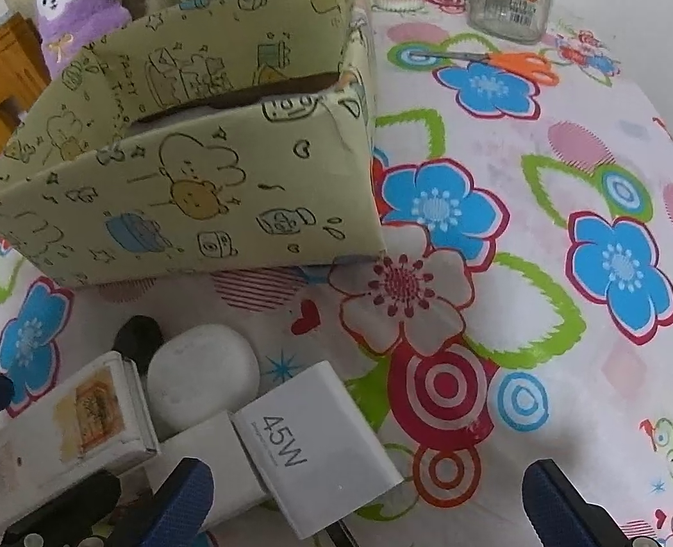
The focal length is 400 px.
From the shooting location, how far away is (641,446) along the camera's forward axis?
0.133 meters

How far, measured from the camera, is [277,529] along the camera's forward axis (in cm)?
13.9

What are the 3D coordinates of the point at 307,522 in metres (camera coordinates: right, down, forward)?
(-0.012, 0.086, 0.119)

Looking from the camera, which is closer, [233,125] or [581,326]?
[233,125]

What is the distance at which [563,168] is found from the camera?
8.69 inches

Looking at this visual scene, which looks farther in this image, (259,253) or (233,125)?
(259,253)

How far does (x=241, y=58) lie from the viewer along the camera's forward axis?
232 millimetres

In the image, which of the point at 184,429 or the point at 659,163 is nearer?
the point at 184,429

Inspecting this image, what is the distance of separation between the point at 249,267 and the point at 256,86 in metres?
0.145

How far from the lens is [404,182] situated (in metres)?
0.222

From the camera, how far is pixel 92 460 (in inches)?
4.52

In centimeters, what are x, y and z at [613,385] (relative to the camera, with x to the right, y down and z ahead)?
(13.4, 4.8, 15.1)

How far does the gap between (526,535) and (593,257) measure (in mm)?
150

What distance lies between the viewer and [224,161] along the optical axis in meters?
0.128

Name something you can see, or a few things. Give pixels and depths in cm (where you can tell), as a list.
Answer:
- white rounded case (199, 373): 15.9 cm
- white block (216, 465)
- flowered tablecloth (562, 363): 16.0 cm

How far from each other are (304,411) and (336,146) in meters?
0.094

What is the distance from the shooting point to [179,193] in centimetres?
14.1

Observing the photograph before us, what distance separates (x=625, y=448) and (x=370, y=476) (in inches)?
4.93
